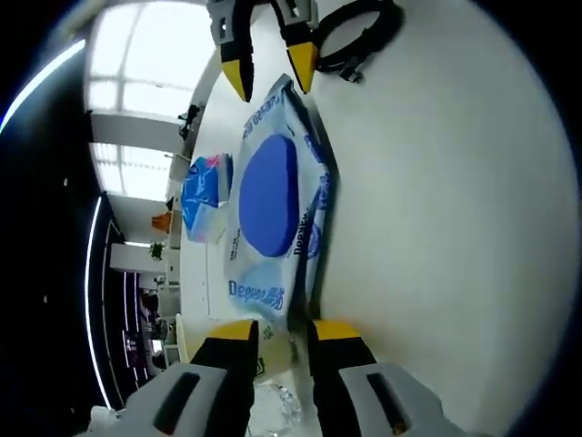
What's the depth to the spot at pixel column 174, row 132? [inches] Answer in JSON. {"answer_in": 83.6}
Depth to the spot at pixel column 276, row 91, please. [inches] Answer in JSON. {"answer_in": 5.9}
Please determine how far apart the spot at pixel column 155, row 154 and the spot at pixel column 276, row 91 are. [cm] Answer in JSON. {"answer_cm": 332.0}
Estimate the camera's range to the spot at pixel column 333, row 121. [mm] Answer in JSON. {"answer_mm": 134}
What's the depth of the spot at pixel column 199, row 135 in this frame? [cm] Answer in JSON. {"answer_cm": 108.5}
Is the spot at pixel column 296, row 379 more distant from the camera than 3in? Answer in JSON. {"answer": true}
